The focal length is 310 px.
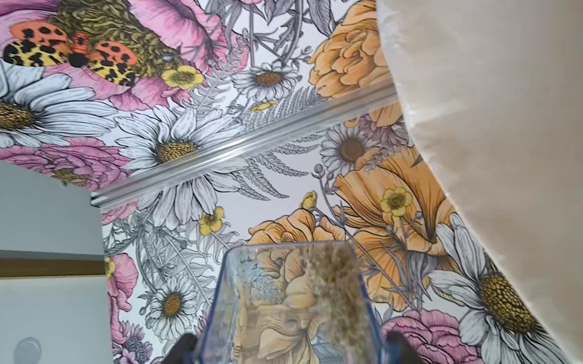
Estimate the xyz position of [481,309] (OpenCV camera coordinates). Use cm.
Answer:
(33.3, 20.7, 55.3)

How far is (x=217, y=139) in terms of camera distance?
0.705 meters

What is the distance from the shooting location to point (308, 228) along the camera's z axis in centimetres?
64.5

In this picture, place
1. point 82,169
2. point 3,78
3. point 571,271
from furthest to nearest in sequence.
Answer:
1. point 82,169
2. point 3,78
3. point 571,271

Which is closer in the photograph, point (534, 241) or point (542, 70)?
point (534, 241)

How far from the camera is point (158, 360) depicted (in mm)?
647

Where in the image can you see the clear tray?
[277,357]

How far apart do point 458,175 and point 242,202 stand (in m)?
0.541

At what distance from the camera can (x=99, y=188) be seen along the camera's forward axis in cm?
76.8

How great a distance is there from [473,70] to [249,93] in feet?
1.446

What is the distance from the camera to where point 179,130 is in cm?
64.0

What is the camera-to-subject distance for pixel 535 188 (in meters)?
0.165

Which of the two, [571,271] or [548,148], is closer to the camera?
[571,271]

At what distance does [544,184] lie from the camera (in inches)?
6.44

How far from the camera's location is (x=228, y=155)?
2.351 feet

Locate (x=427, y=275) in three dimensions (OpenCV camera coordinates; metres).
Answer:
(0.251, 0.159, 0.581)

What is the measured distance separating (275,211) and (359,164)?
7.85 inches

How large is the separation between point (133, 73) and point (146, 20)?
10.4cm
